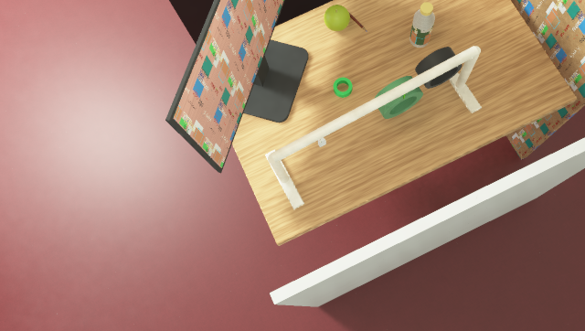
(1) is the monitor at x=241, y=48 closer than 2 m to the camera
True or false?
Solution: true
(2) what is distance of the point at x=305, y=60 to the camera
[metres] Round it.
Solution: The camera sees the point at x=305, y=60 at a depth of 1.4 m.
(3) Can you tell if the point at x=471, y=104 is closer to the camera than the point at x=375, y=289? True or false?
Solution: true
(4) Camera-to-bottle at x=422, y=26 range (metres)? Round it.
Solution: From the lens, the bottle at x=422, y=26 is about 1.3 m away.
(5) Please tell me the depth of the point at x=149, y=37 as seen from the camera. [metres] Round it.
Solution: The point at x=149, y=37 is at a depth of 2.3 m.
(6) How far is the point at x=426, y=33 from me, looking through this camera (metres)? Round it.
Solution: The point at x=426, y=33 sits 1.4 m from the camera.
